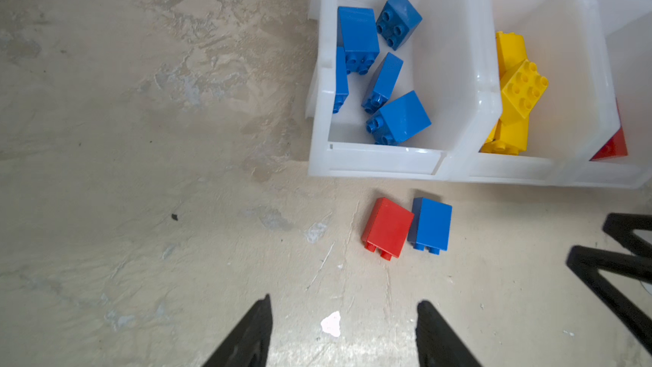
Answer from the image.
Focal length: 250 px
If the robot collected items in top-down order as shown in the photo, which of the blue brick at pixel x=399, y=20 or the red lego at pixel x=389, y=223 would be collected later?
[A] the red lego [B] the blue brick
A
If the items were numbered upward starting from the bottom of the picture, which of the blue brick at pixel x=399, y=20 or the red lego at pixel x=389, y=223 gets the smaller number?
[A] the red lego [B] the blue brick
A
